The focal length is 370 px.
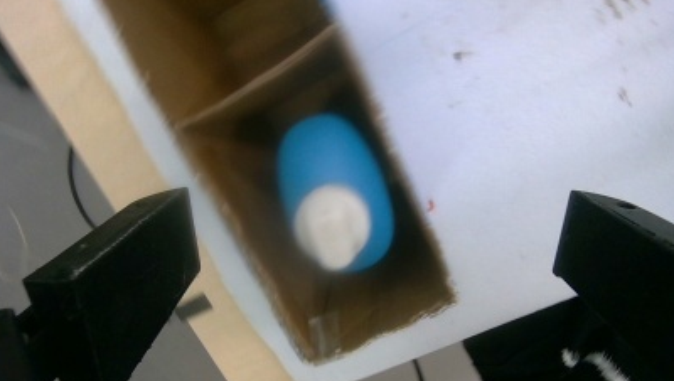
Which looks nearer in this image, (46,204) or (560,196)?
(560,196)

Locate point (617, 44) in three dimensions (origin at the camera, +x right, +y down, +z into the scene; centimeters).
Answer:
(23.5, -12.2, 30.1)

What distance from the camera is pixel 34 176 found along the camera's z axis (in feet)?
3.761

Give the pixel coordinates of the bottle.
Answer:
[336, 193]

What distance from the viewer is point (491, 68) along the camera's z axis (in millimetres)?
315

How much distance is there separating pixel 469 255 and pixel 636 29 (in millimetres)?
235

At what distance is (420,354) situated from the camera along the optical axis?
1.251ft

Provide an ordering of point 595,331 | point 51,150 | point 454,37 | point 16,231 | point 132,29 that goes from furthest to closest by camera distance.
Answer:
1. point 16,231
2. point 51,150
3. point 595,331
4. point 454,37
5. point 132,29

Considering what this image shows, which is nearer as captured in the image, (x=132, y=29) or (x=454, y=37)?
(x=132, y=29)

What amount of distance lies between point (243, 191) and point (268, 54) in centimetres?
15.8

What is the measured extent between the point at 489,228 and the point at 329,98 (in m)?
0.193

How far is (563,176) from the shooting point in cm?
32.9

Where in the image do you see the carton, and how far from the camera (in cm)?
(236, 155), 23.9 cm

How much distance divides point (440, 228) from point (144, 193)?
0.314 m

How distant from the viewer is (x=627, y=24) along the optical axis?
11.71 inches

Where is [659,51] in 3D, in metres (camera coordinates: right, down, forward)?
(0.268, -0.115, 0.299)

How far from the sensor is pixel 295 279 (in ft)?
0.781

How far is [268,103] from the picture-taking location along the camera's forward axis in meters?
0.283

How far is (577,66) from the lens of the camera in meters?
0.308
